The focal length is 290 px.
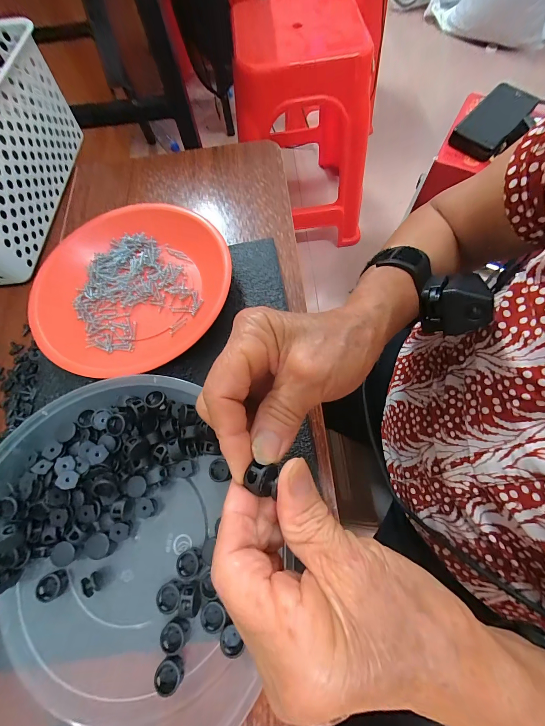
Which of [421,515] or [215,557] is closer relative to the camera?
[215,557]

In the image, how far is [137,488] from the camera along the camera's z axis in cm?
22.9

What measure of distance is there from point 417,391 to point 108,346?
314 mm

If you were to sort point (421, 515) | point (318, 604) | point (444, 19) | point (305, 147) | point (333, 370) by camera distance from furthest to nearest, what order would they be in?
point (444, 19), point (305, 147), point (421, 515), point (333, 370), point (318, 604)

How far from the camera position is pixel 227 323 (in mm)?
284

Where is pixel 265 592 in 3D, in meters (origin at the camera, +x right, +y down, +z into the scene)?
(-0.003, 0.082, 0.104)

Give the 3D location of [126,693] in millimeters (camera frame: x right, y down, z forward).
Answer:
(-97, 218, 191)

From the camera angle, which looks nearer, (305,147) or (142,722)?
(142,722)

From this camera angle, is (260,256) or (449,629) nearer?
(449,629)

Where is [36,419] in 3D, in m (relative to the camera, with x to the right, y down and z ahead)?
(-0.186, 0.044, 0.226)

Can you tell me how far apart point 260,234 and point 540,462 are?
332mm

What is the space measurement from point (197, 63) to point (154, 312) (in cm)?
119.7

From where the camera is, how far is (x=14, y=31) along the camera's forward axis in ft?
1.064

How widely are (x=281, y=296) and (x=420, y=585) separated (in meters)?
0.238

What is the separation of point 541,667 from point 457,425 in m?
0.157

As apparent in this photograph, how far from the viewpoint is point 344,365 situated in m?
0.143

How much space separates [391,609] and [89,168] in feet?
1.835

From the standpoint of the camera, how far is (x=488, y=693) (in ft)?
0.340

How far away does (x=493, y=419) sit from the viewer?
0.218m

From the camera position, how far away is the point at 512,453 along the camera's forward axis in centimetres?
20.4

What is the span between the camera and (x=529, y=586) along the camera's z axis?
226mm

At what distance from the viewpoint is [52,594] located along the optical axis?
0.210m

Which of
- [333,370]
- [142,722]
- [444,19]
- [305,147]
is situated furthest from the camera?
[444,19]
